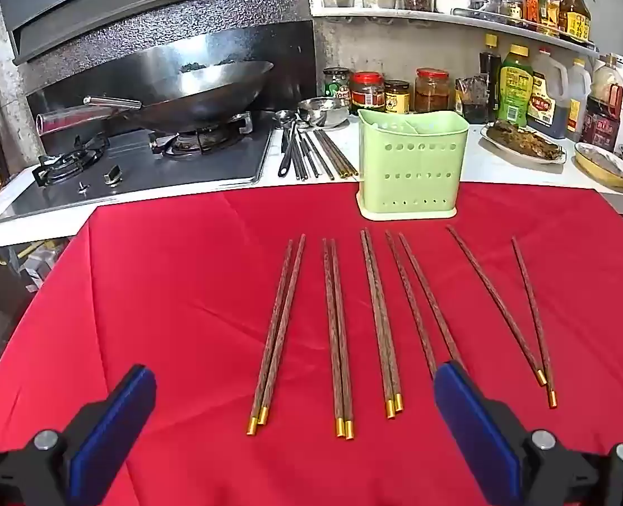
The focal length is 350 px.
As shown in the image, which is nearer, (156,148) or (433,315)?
(433,315)

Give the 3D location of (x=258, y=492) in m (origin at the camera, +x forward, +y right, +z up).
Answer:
(0.210, -0.038, -0.178)

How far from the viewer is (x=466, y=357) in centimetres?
29.2

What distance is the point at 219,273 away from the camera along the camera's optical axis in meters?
0.400

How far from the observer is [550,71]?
2.269ft

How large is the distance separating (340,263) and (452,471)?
0.257 m

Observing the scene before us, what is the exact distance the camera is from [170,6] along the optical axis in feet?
2.235

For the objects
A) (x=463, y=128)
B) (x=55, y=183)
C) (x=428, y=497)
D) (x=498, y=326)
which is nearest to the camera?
(x=428, y=497)

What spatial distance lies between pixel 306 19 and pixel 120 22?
50.9cm

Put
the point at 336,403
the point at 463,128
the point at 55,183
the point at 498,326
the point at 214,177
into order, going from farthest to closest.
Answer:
the point at 55,183 > the point at 214,177 > the point at 463,128 > the point at 498,326 > the point at 336,403

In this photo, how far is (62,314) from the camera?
35.5 cm

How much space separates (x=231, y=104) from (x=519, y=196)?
54.8 centimetres

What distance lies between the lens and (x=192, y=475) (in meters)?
0.219

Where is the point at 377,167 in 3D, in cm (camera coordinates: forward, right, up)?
(42.0, 8.3, 10.7)

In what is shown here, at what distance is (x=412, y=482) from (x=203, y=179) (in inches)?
21.72

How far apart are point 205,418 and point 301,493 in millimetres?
104

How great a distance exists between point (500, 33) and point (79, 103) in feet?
4.038

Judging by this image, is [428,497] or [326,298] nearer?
[428,497]

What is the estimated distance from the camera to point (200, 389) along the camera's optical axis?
0.926ft

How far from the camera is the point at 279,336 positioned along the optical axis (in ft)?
1.057

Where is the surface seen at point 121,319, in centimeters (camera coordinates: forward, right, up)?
(34.8, -21.7, -7.5)

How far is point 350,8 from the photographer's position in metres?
0.607

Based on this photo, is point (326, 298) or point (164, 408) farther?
point (326, 298)
